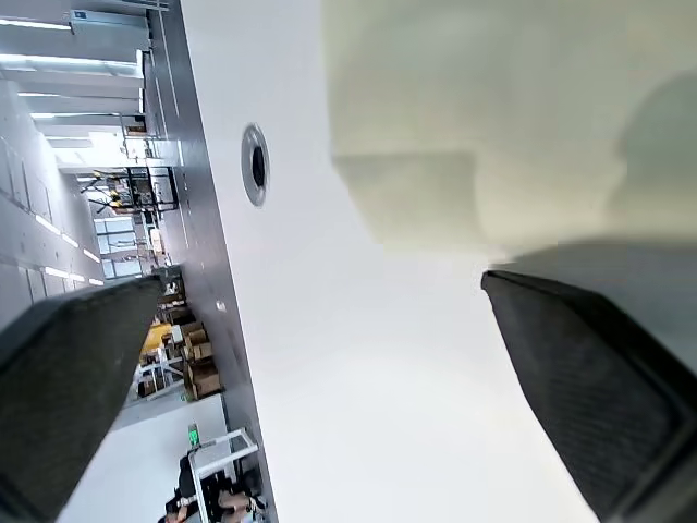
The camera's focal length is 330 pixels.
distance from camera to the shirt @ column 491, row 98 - 87 millimeters
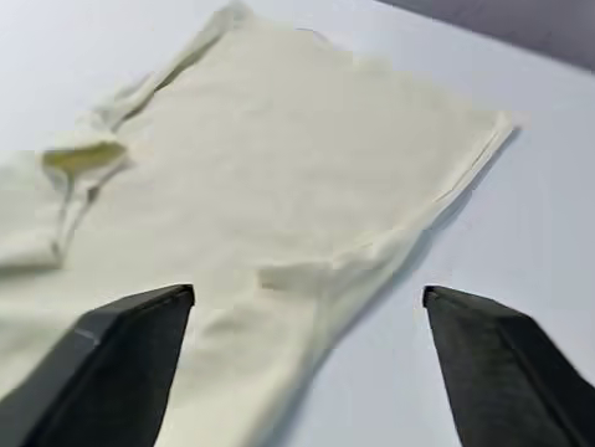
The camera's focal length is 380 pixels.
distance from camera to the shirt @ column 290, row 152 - 312 millimeters
